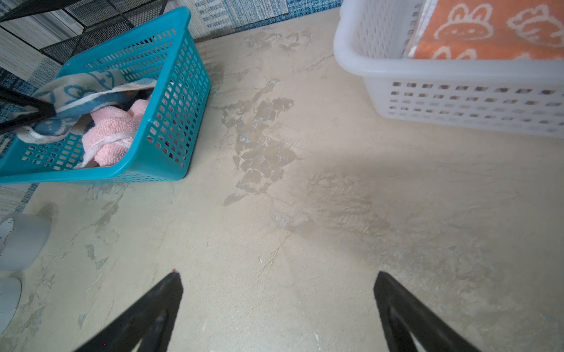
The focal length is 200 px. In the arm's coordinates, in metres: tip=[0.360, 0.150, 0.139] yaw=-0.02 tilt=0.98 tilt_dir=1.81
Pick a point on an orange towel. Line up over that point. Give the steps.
Orange towel: at (496, 30)
Going straight down, the gripper lands at: (321, 282)
Gap right in the image ≈ 0.208 m
Gap up in the image ≈ 0.214 m
Image right, in the arm's axes = (cos(yaw), sin(yaw)) = (cos(-0.02), sin(-0.02)) = (1.000, -0.020)
Image up, in the arm's axes = (-sin(yaw), cos(yaw)) = (0.020, 1.000)
Move = gap right × image right + gap up × image up = 0.208 × (1.000, -0.020) + 0.214 × (0.020, 1.000) = (0.212, 0.210) m
Target = tip + move = (0.360, 0.150) + (0.212, 0.210) = (0.572, 0.360) m
Length of the move = √(0.212² + 0.210²) = 0.298 m
Already lined up (within 0.02 m)? 0.298 ≥ 0.02, so no
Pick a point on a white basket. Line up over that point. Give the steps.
White basket: at (488, 94)
Going straight down, the gripper lands at: (321, 282)
Gap right in the image ≈ 0.144 m
Gap up in the image ≈ 0.112 m
Image right, in the arm's axes = (cos(yaw), sin(yaw)) = (cos(-0.02), sin(-0.02)) = (1.000, -0.020)
Image up, in the arm's axes = (-sin(yaw), cos(yaw)) = (0.020, 1.000)
Move = gap right × image right + gap up × image up = 0.144 × (1.000, -0.020) + 0.112 × (0.020, 1.000) = (0.146, 0.109) m
Target = tip + move = (0.360, 0.150) + (0.146, 0.109) = (0.506, 0.259) m
Length of the move = √(0.146² + 0.109²) = 0.182 m
Already lined up (within 0.02 m)? 0.182 ≥ 0.02, so no
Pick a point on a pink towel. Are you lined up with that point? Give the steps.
Pink towel: at (108, 140)
Going straight down, the gripper lands at: (321, 282)
Gap right in the image ≈ -0.201 m
Gap up in the image ≈ 0.134 m
Image right, in the arm's axes = (cos(yaw), sin(yaw)) = (cos(-0.02), sin(-0.02)) = (1.000, -0.020)
Image up, in the arm's axes = (-sin(yaw), cos(yaw)) = (0.020, 1.000)
Move = gap right × image right + gap up × image up = -0.201 × (1.000, -0.020) + 0.134 × (0.020, 1.000) = (-0.198, 0.138) m
Target = tip + move = (0.360, 0.150) + (-0.198, 0.138) = (0.162, 0.288) m
Length of the move = √((-0.198)² + 0.138²) = 0.241 m
Lined up (within 0.02 m)? 0.241 ≥ 0.02, so no
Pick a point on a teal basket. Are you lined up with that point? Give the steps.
Teal basket: at (155, 50)
Going straight down, the gripper lands at: (321, 282)
Gap right in the image ≈ -0.243 m
Gap up in the image ≈ 0.349 m
Image right, in the arm's axes = (cos(yaw), sin(yaw)) = (cos(-0.02), sin(-0.02)) = (1.000, -0.020)
Image up, in the arm's axes = (-sin(yaw), cos(yaw)) = (0.020, 1.000)
Move = gap right × image right + gap up × image up = -0.243 × (1.000, -0.020) + 0.349 × (0.020, 1.000) = (-0.236, 0.354) m
Target = tip + move = (0.360, 0.150) + (-0.236, 0.354) = (0.124, 0.504) m
Length of the move = √((-0.236)² + 0.354²) = 0.425 m
Lined up (within 0.02 m)? 0.425 ≥ 0.02, so no
